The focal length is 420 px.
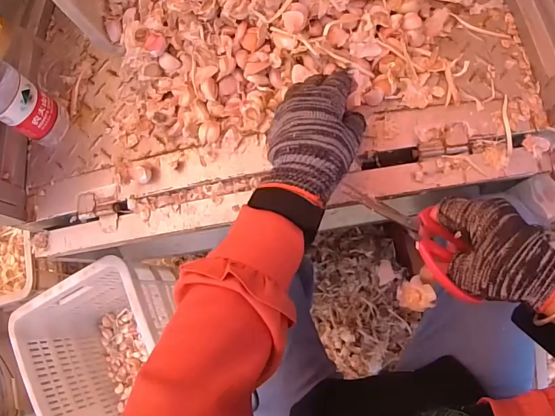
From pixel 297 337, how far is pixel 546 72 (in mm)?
449

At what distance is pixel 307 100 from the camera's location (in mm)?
366

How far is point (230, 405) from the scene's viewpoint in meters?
0.255

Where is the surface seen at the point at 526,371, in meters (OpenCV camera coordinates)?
(0.302, 0.208, 0.425)

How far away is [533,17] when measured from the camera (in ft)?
1.390

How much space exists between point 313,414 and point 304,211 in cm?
22.9

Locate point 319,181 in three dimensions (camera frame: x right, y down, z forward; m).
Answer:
(0.036, -0.023, 0.358)

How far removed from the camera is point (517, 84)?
0.438 meters

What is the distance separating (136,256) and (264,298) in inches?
20.73

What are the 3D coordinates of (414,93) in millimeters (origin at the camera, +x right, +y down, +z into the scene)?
(154, -134, 452)

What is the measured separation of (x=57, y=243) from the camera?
541mm

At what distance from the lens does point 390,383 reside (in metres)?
0.451

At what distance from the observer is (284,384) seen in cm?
45.1

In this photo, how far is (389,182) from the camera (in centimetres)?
46.0

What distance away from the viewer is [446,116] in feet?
1.478

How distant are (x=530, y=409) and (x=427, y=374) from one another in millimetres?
219
